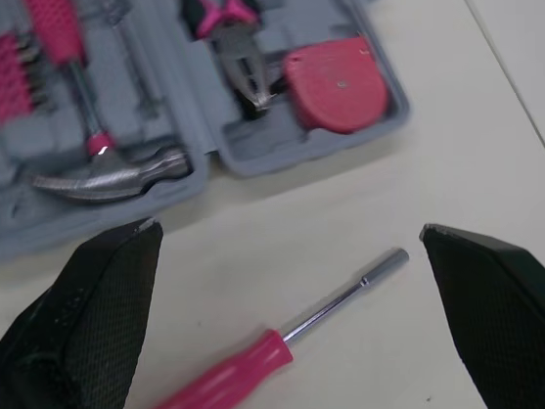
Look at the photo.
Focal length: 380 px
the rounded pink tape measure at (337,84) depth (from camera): 22.3 cm
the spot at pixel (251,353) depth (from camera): 18.6 cm
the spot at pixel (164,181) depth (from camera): 19.0 cm
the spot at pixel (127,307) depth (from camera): 7.6 cm
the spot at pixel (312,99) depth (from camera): 21.8 cm
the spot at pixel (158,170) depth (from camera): 19.0 cm
